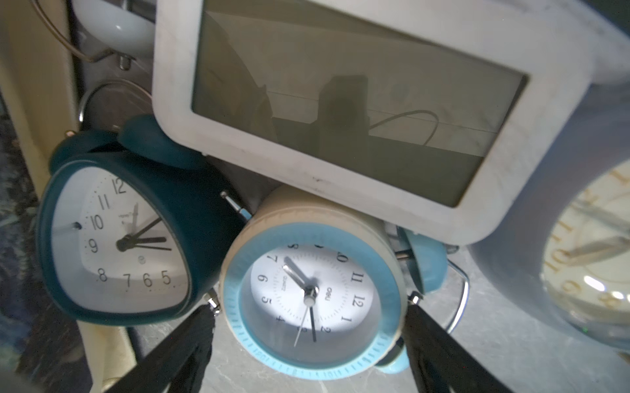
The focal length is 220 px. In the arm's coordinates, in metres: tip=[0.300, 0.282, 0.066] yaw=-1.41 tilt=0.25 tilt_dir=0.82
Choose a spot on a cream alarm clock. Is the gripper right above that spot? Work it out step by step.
Cream alarm clock: pixel (312, 292)
Going straight down, the gripper lands at: (312, 304)
Gap right in the picture ≈ 0.000 m
Gap up in the picture ≈ 0.005 m
Picture right, in the arm's axes = (cos(yaw), sin(yaw)) = (cos(-1.41), sin(-1.41)) = (0.160, -0.987)
Picture up, in the arm's axes = (-sin(yaw), cos(yaw)) = (0.987, 0.160)
Move = gap right × picture right + gap up × picture up = 0.000 × (0.160, -0.987) + 0.005 × (0.987, 0.160) = (0.005, 0.001) m
New position = tip + move = (0.300, 0.282) + (0.005, 0.001) = (0.305, 0.283) m
Distance to move = √(0.005² + 0.001²) = 0.005 m
Lined up (within 0.02 m)? 0.005 < 0.02, so yes
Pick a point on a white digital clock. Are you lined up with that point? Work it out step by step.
White digital clock: pixel (341, 112)
Going straight down, the gripper lands at: (312, 304)
Gap right in the picture ≈ 0.010 m
Gap up in the picture ≈ 0.078 m
Picture right, in the arm's axes = (cos(yaw), sin(yaw)) = (cos(-1.41), sin(-1.41)) = (0.160, -0.987)
Picture up, in the arm's axes = (-sin(yaw), cos(yaw)) = (0.987, 0.160)
Move = gap right × picture right + gap up × picture up = 0.010 × (0.160, -0.987) + 0.078 × (0.987, 0.160) = (0.079, 0.003) m
New position = tip + move = (0.300, 0.282) + (0.079, 0.003) = (0.379, 0.285) m
Distance to move = √(0.079² + 0.003²) = 0.079 m
Lined up (within 0.02 m)? 0.079 ≥ 0.02, so no
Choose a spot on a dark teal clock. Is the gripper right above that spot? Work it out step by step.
Dark teal clock: pixel (116, 238)
Going straight down, the gripper lands at: (312, 304)
Gap right in the picture ≈ -0.100 m
Gap up in the picture ≈ 0.022 m
Picture right, in the arm's axes = (cos(yaw), sin(yaw)) = (cos(-1.41), sin(-1.41)) = (0.160, -0.987)
Picture up, in the arm's axes = (-sin(yaw), cos(yaw)) = (0.987, 0.160)
Move = gap right × picture right + gap up × picture up = -0.100 × (0.160, -0.987) + 0.022 × (0.987, 0.160) = (0.006, 0.102) m
New position = tip + move = (0.300, 0.282) + (0.006, 0.102) = (0.306, 0.384) m
Distance to move = √(0.006² + 0.102²) = 0.102 m
Lined up (within 0.02 m)? 0.102 ≥ 0.02, so no
